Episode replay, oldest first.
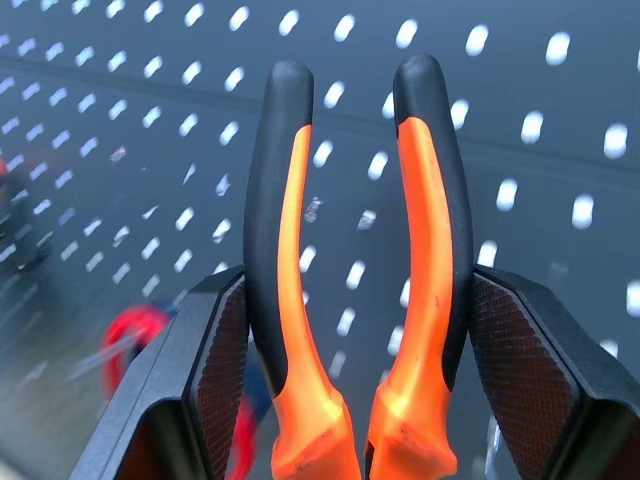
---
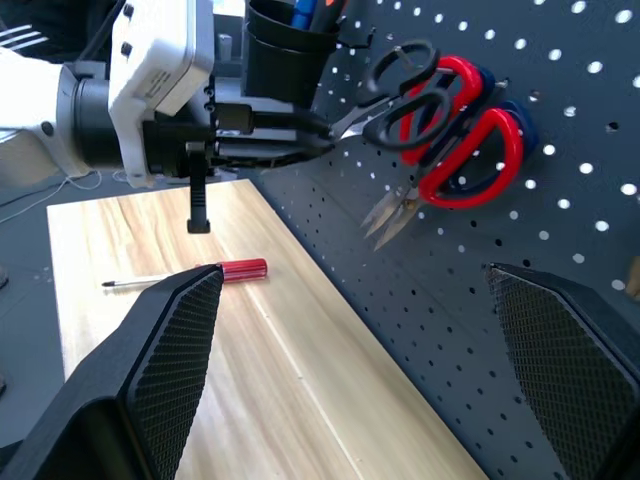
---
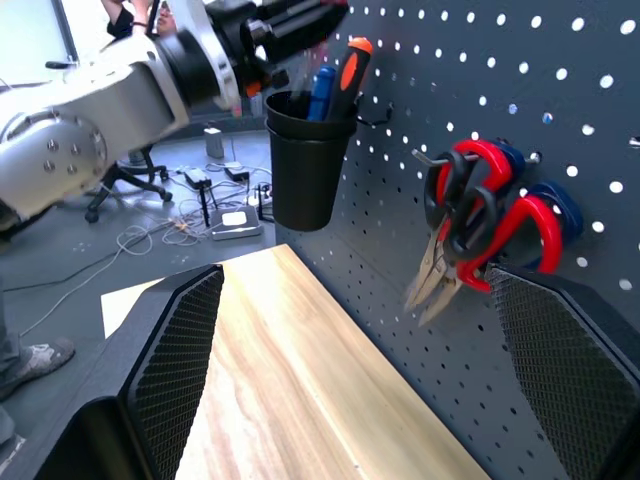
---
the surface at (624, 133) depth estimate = 0.191 m.
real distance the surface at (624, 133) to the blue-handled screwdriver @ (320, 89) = 0.244 m.
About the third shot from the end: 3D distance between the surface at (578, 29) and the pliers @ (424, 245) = 0.100 m.
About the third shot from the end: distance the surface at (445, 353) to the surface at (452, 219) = 0.028 m.
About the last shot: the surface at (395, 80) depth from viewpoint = 0.330 m.
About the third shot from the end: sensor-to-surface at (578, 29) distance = 0.127 m.
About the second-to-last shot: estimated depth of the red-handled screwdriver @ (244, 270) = 0.499 m.
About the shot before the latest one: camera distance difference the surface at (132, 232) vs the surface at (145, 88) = 0.368 m.
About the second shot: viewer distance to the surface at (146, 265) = 0.496 m.
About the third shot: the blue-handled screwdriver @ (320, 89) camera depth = 0.366 m.
